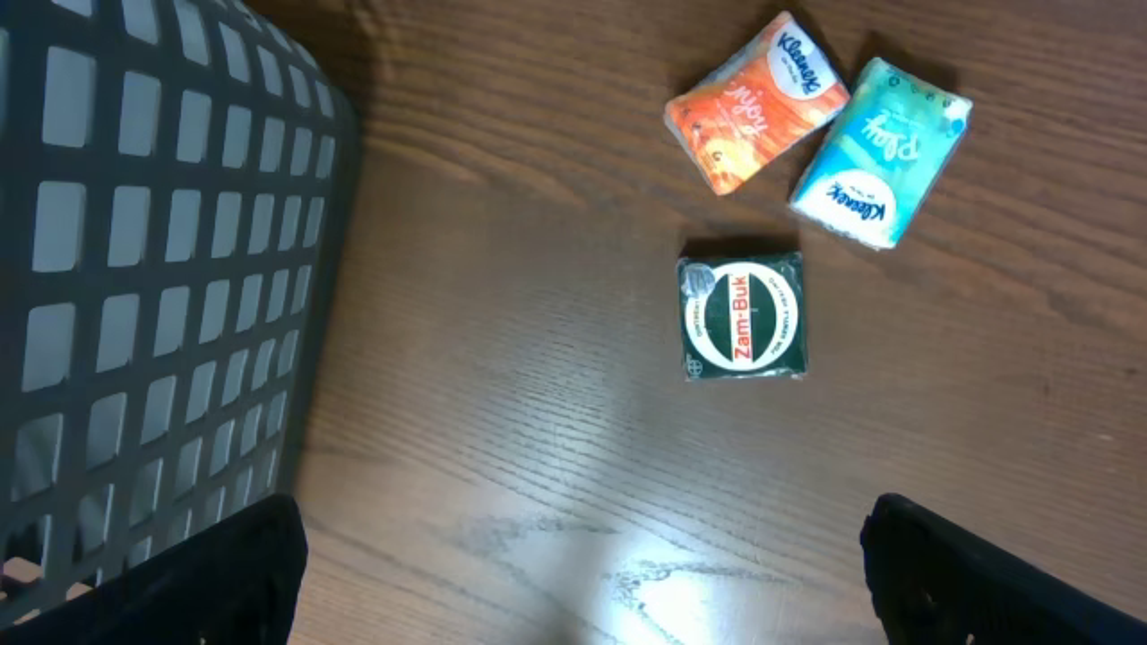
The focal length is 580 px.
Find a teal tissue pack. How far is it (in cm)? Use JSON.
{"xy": [902, 124], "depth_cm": 26.3}
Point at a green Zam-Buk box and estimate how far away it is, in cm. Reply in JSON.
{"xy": [742, 294], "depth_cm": 29.3}
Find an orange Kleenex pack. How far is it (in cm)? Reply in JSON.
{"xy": [775, 92], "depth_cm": 26.8}
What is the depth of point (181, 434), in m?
0.24
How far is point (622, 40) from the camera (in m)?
0.31
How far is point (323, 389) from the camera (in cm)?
37.0
